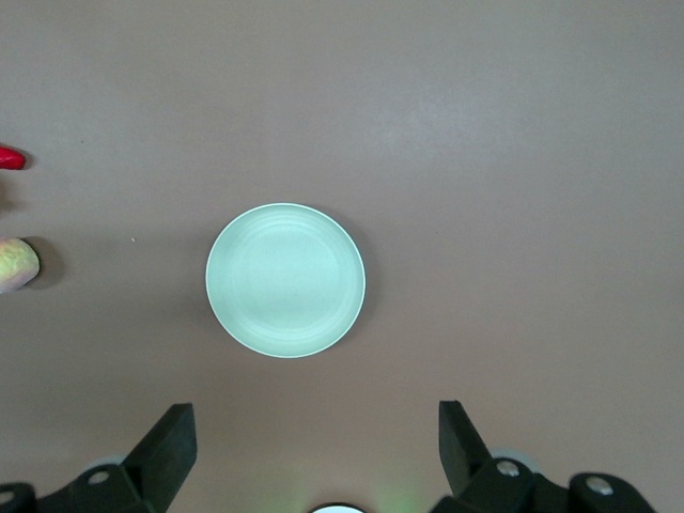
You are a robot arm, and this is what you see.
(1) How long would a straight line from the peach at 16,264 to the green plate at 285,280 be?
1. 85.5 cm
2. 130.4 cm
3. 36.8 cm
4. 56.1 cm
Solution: 3.
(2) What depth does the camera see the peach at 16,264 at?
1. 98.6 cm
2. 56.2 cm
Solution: 2.
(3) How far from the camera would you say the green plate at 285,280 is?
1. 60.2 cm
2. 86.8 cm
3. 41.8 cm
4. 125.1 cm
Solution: 1.
